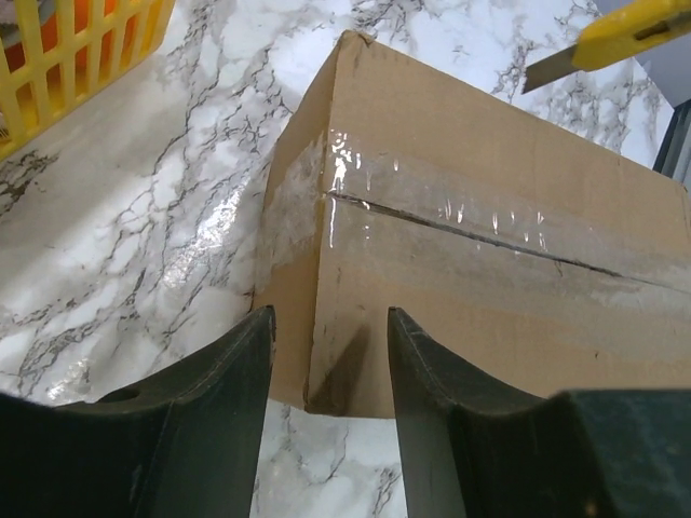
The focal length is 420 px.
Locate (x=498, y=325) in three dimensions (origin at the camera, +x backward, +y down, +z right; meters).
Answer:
(-0.191, 0.028, 0.068)

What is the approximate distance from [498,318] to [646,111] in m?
0.47

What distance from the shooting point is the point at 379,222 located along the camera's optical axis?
17.2 cm

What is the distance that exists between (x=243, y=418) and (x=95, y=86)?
0.20 m

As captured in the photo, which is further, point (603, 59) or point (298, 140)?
point (298, 140)

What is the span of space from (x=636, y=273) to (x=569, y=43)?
0.33 m

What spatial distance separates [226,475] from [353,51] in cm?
16.9

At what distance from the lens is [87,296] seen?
0.21m

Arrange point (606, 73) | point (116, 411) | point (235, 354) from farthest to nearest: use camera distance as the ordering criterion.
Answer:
point (606, 73) → point (235, 354) → point (116, 411)

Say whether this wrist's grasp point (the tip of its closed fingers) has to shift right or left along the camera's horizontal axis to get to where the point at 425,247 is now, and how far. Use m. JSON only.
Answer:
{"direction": "right", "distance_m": 0.039}

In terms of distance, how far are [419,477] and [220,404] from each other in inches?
1.72

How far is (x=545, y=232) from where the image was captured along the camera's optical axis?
0.715 ft

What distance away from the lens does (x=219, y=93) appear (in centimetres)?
26.6

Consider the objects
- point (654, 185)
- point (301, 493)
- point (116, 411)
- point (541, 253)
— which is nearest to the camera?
point (116, 411)

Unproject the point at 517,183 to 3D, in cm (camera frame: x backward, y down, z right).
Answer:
(-21.6, -4.1, 8.7)

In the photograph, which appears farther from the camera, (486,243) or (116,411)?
(486,243)

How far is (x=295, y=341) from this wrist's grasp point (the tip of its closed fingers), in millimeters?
21

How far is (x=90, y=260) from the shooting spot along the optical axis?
0.21 metres

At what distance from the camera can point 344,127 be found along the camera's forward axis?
17.4 cm

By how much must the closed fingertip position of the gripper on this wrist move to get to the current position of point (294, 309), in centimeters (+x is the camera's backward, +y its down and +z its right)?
(-1.9, -0.1, -1.5)

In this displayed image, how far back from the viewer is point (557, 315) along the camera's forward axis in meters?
0.21

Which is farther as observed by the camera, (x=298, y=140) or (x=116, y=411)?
(x=298, y=140)

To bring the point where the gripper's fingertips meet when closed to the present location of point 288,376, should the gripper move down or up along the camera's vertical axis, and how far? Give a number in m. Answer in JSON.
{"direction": "down", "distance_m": 0.024}

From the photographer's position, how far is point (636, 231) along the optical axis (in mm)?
254

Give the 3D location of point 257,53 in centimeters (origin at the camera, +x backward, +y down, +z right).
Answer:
(-28.4, -14.2, -6.1)

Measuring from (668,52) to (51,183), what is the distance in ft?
2.25

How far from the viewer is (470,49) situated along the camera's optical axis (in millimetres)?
382
